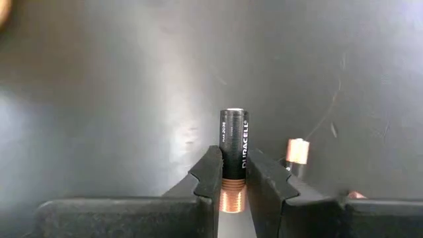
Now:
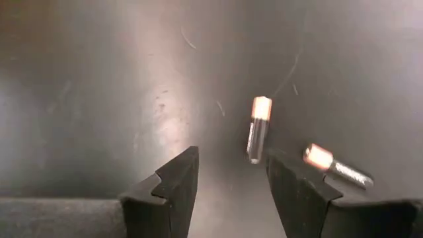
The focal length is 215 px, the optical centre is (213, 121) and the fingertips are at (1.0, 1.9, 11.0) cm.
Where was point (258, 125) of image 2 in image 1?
[294, 168]
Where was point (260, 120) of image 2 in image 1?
[296, 164]
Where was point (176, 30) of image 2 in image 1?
[205, 66]
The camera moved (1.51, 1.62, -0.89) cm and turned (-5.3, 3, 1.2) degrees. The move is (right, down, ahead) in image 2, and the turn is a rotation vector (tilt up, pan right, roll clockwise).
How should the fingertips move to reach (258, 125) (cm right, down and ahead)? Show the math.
Same point in image 1: (294, 168)
Lens distortion: small
With the camera's turn undone = (294, 168) rotated by (5.3, -3, -1.2) degrees = (281, 145)
Shift in x = 281 - 258 = 23 px
Pixels from centre = 281 - 213 = 68 px
Depth = (focal length * move right - pixels from centre * move ahead) / shift = (215 * 1.51 - 68 * (-0.89)) / 23 = (324.65 - (-60.52)) / 23 = 385.17 / 23 = 16.7 cm
Right of the camera = (x - centre x) * depth / focal length = (258 - 213) * 16.7 / 215 = 3.5 cm
Down from the camera = (y - centre y) * depth / focal length = (125 - 121) * 16.7 / 215 = 0.3 cm
From the fingertips = (right, down, depth) - fingertips = (3.5, 0.3, 16.7) - (1.0, 1.9, 11.0) = (2.5, -1.6, 5.7) cm
Between the fingers? no
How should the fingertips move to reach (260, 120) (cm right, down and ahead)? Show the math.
Same point in image 1: (296, 164)
Lens distortion: small
With the camera's turn undone = (296, 164) rotated by (5.3, -3, -1.2) degrees = (283, 141)
Shift in x = 283 - 260 = 23 px
Pixels from centre = 283 - 213 = 70 px
Depth = (focal length * move right - pixels from centre * move ahead) / shift = (215 * 1.51 - 70 * (-0.89)) / 23 = (324.65 - (-62.3)) / 23 = 386.95 / 23 = 16.8 cm
Right of the camera = (x - centre x) * depth / focal length = (260 - 213) * 16.8 / 215 = 3.7 cm
Down from the camera = (y - centre y) * depth / focal length = (120 - 121) * 16.8 / 215 = -0.1 cm
From the fingertips = (right, down, depth) - fingertips = (3.7, -0.1, 16.8) - (1.0, 1.9, 11.0) = (2.7, -2.0, 5.8) cm
Between the fingers? no
